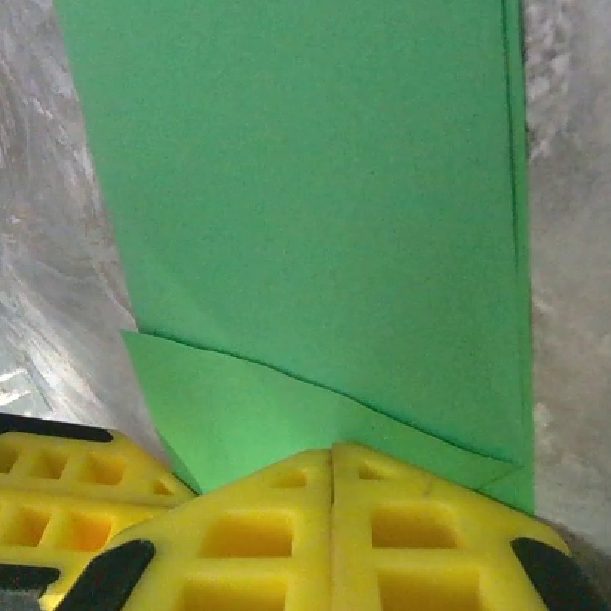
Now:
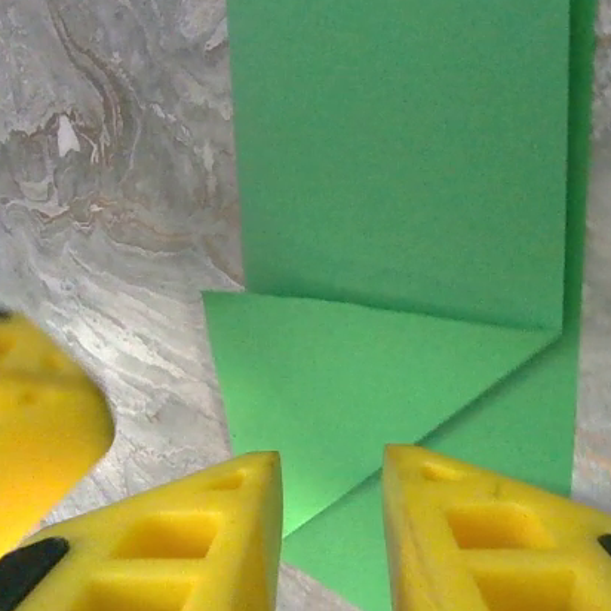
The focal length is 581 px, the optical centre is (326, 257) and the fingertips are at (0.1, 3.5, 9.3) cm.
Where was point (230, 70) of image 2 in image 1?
[70, 53]
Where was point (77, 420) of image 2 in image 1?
out of view
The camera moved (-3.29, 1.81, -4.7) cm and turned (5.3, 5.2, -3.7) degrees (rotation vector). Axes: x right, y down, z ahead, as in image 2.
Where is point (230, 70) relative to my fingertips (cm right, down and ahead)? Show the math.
In image 1: (70, 53)
Lens distortion: small
Corrected for the turn = (70, 53) rotated by (-5.3, -5.2, 3.7) degrees = (26, 86)
Parallax in x = 26 - 230 = -204 px
Pixels from centre = 26 - 326 = -300 px
Depth = (focal length · move right - pixels from centre · move ahead) / parallax = (581 · (-3.29) - (-300) · (-4.7)) / (-204) = (-1911.49 - 1410) / (-204) = -3321.49 / (-204) = 16.3 cm
Right of the camera = (x - centre x) · depth / focal length = (230 - 326) · 16.3 / 581 = -2.7 cm
Down from the camera = (y - centre y) · depth / focal length = (70 - 257) · 16.3 / 581 = -5.2 cm
From the fingertips = (right, down, depth) - fingertips = (-2.7, -5.2, 16.3) - (0.1, 3.5, 9.3) = (-2.8, -8.7, 7.0) cm
Between the fingers? no
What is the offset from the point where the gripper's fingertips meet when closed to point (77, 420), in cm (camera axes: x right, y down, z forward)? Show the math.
In image 1: out of view, so can't triangulate
Depth by eye ≈ 11.8 cm
Right of the camera = (x - centre x) · depth / focal length = (77 - 326) · 11.8 / 581 = -5.1 cm
Down from the camera = (y - centre y) · depth / focal length = (420 - 257) · 11.8 / 581 = 3.3 cm
From the fingertips = (right, down, depth) - fingertips = (-5.1, 3.3, 11.8) - (0.1, 3.5, 9.3) = (-5.2, -0.2, 2.5) cm
Between the fingers? no
